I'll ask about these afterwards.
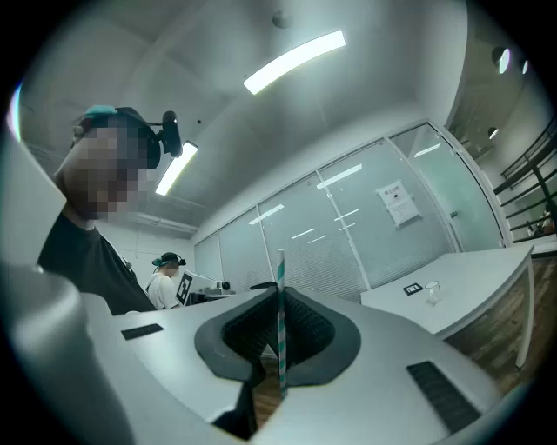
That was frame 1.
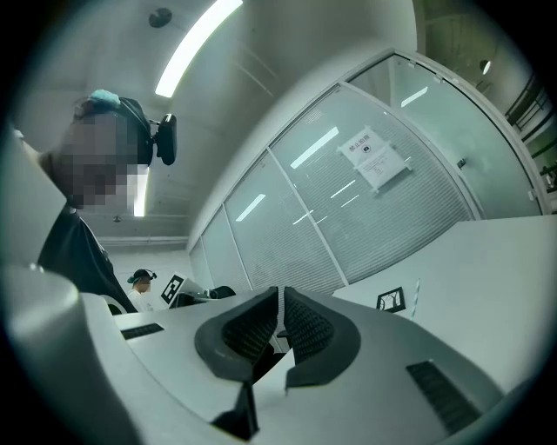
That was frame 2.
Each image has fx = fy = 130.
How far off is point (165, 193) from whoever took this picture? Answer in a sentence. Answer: Point (165, 193) is at a depth of 2.52 m.
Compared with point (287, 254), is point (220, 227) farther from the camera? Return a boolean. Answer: true
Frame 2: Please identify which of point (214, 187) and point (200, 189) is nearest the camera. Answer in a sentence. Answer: Looking at point (214, 187) and point (200, 189), the camera sits closer to point (214, 187).
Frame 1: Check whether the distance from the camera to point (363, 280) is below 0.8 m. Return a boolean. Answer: false
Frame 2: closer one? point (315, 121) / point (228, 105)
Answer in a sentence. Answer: Between point (315, 121) and point (228, 105), the one more in the foreground is point (315, 121).
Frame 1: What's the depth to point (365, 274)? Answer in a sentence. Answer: The camera depth at point (365, 274) is 1.24 m.
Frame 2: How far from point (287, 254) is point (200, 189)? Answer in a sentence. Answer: Taking depth into account, point (200, 189) and point (287, 254) are 2.51 m apart.
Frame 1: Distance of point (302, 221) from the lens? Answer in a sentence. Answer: Point (302, 221) sits 1.75 m from the camera.
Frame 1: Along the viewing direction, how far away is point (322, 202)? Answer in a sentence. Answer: The camera's distance to point (322, 202) comes out to 1.67 m.
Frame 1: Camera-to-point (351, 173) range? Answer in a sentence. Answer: Seen from the camera, point (351, 173) lies at a depth of 1.56 m.
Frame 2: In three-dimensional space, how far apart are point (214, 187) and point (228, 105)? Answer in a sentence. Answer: The vector from point (214, 187) to point (228, 105) has a length of 1.42 m.
